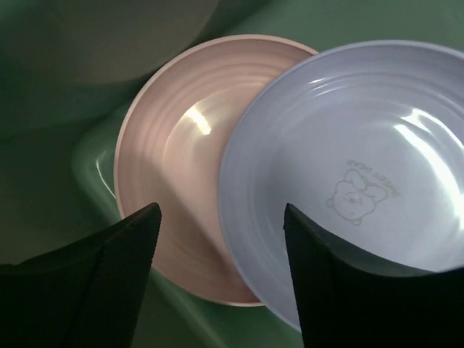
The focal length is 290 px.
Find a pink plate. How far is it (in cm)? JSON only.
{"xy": [170, 159], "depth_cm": 21.2}
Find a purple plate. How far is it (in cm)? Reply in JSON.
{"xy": [362, 159], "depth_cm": 20.2}
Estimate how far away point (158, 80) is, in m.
0.184
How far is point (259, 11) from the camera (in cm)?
20.5
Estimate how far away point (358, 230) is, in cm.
20.5
